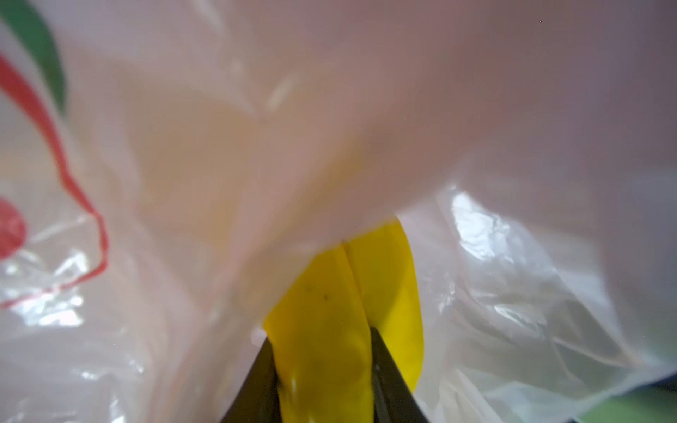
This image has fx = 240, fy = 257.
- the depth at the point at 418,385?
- about 188 millimetres
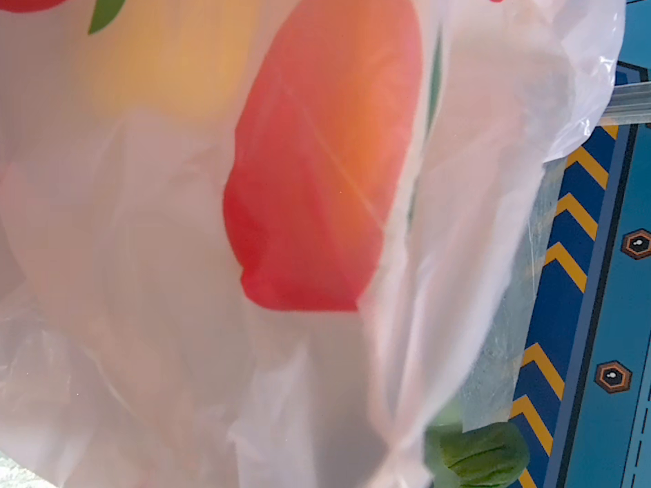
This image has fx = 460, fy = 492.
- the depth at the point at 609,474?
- about 727 millimetres
